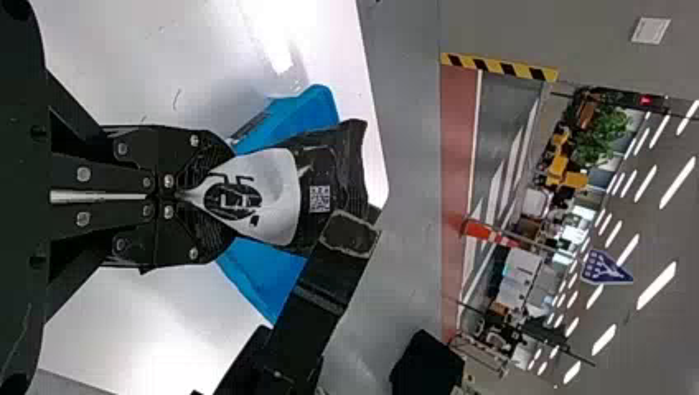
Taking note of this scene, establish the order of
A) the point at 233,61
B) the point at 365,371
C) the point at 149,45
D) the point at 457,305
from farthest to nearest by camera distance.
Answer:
1. the point at 457,305
2. the point at 365,371
3. the point at 233,61
4. the point at 149,45

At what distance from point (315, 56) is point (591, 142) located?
1058.1 centimetres

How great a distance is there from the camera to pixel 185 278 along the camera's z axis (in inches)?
18.03

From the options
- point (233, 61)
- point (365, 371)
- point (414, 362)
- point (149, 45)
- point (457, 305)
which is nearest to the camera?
point (149, 45)

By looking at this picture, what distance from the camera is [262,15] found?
422 millimetres

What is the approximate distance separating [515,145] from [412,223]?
11.918 ft

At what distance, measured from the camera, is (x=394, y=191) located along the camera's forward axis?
277.9 centimetres

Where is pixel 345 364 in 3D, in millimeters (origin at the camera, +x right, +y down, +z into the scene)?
(-40, 1501, 3158)

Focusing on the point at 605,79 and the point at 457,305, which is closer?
the point at 605,79

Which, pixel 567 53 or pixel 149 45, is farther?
pixel 567 53

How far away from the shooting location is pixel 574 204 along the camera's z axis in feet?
29.238

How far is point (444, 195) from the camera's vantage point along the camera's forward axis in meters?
3.854

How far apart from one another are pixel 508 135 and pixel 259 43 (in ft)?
18.341

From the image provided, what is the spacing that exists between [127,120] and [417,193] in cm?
297.2

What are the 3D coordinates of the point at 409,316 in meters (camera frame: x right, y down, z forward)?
(0.732, 1.482, 4.362)

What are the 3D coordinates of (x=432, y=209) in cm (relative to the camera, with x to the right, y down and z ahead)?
(85.1, 14.1, 366.8)

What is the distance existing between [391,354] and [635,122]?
8.507 metres

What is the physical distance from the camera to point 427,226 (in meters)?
3.731

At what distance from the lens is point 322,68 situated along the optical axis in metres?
0.534

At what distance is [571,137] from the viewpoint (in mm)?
9163

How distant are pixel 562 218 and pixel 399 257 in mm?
7248

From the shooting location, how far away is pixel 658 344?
14.457 ft

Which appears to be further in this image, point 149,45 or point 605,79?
point 605,79
